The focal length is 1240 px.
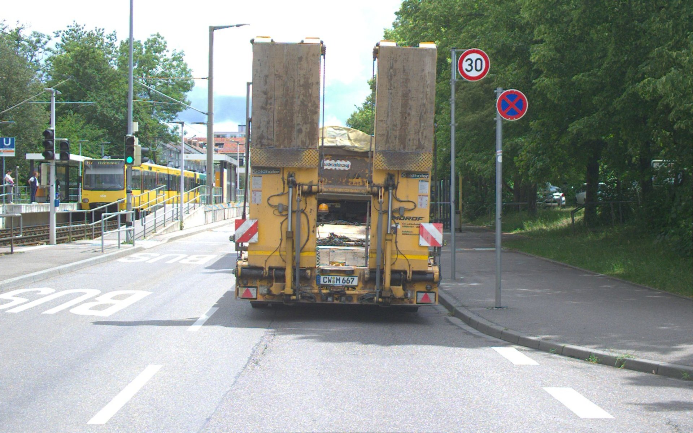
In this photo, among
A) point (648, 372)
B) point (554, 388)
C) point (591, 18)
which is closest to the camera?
point (554, 388)

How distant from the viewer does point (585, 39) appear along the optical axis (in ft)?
64.0

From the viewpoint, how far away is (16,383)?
10071mm

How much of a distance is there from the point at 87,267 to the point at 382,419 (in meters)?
16.1

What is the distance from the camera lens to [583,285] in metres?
21.5

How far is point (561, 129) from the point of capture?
29.3 m

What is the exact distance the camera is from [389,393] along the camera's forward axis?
10.1 meters

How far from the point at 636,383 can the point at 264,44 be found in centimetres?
581

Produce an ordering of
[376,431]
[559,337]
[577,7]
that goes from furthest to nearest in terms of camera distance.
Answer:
[577,7]
[559,337]
[376,431]

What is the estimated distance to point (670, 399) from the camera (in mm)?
10086

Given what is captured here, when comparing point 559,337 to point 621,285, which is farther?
point 621,285

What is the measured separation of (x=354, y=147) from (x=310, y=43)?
445 inches

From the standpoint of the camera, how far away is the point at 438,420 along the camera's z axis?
347 inches

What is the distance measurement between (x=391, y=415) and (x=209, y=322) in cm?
664

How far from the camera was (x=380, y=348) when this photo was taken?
520 inches

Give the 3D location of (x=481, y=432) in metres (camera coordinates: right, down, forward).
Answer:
(0.92, 1.47, 8.32)

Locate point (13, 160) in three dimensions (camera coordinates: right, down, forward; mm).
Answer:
(-19401, -2994, 72452)

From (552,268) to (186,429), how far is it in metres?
19.2

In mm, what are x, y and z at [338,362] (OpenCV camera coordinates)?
(-57, 1438, 11929)

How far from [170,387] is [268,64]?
512cm

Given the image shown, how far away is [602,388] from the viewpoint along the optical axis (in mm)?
10590

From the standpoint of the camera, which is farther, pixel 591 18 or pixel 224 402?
pixel 591 18
